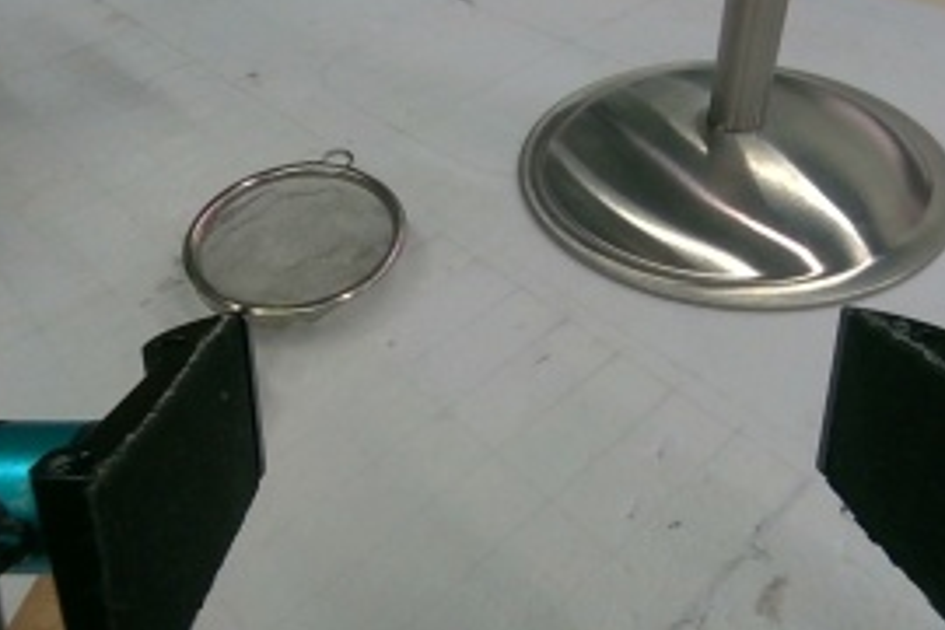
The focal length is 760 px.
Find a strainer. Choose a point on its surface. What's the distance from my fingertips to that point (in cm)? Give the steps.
Where the fingertips would meet: pixel (521, 369), depth ≈ 11.2 cm
Strainer: pixel (295, 236), depth ≈ 26.6 cm
Ahead = object depth − fingertip depth = 26.6 − 11.2 = 15.4 cm
Right of the fingertips ≈ -6.6 cm
Down from the fingertips ≈ -3.7 cm
Straight-line distance = √(ahead² + right² + down²) = √(15.4² + (-6.6)² + (-3.7)²) = 17.2 cm
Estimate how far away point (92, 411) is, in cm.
21.7
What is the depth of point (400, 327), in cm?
22.9
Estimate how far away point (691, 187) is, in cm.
25.4
